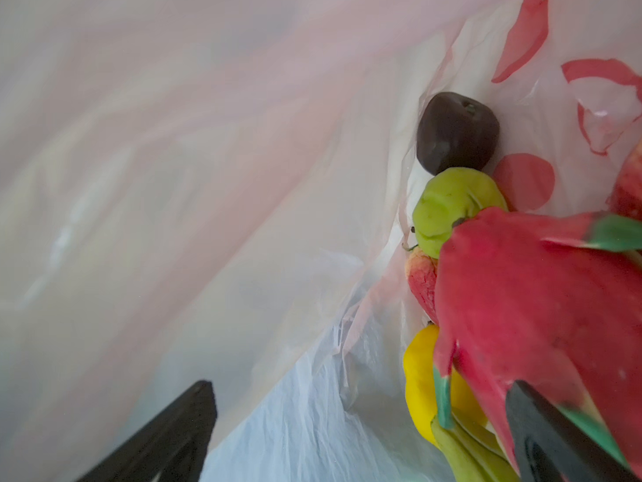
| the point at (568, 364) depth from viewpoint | 91 mm. |
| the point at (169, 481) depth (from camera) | 87 mm. |
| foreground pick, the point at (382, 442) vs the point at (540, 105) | The point at (540, 105). |
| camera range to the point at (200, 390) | 94 mm. |
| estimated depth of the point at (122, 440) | 375 mm. |
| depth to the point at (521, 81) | 186 mm. |
